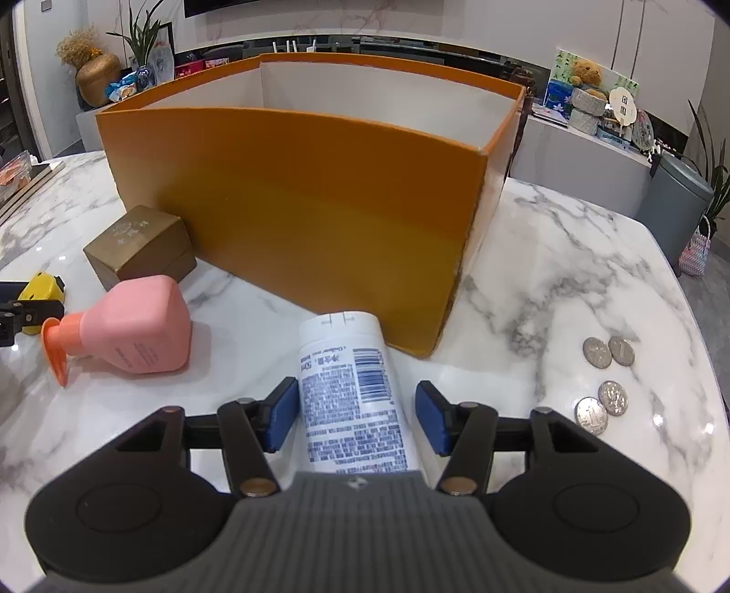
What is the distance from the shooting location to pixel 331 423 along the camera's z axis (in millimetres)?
120

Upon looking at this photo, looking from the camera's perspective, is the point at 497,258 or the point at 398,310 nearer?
the point at 398,310

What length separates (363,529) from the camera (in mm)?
45

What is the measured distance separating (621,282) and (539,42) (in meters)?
1.265

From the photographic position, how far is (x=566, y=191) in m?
1.061

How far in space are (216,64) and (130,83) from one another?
0.535 metres

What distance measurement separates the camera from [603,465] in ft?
0.176

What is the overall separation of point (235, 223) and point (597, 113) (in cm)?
133.5

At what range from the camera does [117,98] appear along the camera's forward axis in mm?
1276

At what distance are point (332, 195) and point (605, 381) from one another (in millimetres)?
190

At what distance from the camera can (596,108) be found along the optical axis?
0.851 m

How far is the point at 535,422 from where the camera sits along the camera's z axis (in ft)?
0.267

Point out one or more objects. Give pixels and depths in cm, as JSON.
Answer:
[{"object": "orange box", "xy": [297, 219], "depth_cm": 15.3}, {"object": "small brown box", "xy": [137, 247], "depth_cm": 17.4}, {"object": "white tube", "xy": [351, 392], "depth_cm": 12.6}, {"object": "pink pump bottle", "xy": [132, 329], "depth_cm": 13.7}]

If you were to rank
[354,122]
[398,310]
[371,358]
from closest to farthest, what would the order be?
[354,122] < [371,358] < [398,310]

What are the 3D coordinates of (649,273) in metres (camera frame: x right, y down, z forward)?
(0.285, -0.034, 0.245)

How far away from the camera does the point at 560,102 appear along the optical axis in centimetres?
99.7

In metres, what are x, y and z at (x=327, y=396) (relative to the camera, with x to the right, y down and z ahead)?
(-0.012, 0.033, 0.126)

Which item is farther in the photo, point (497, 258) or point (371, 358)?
point (497, 258)
